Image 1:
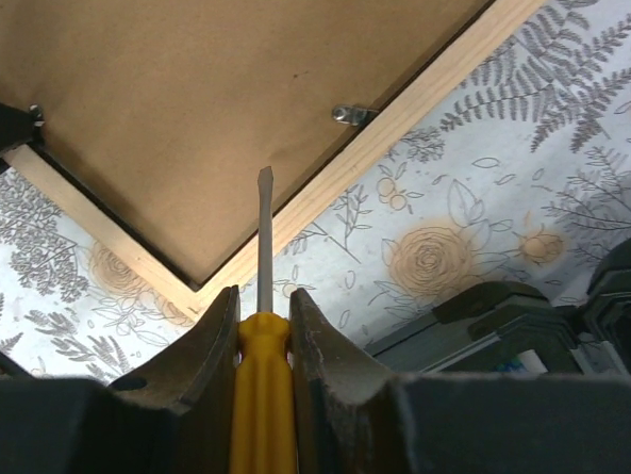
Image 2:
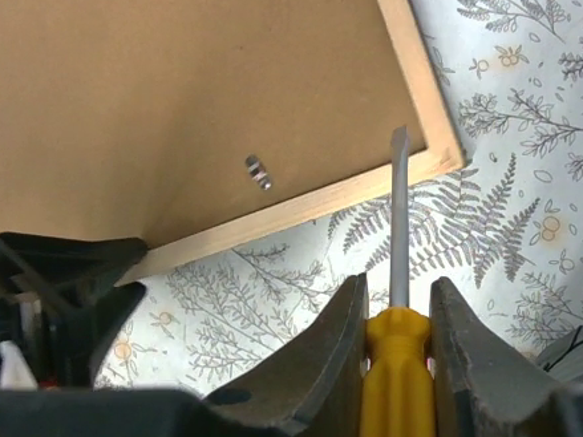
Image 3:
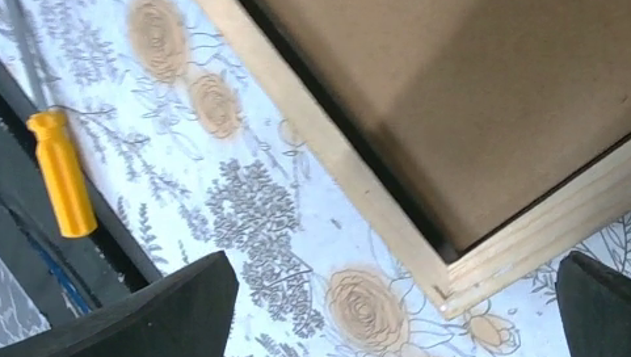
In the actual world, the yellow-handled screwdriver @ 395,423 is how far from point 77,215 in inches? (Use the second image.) About 13.4 inches.
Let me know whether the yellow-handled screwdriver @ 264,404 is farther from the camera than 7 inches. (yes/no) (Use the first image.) No.
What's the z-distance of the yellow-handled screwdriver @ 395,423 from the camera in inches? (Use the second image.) About 3.9 inches.
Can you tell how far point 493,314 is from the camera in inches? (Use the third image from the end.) About 8.6 inches.
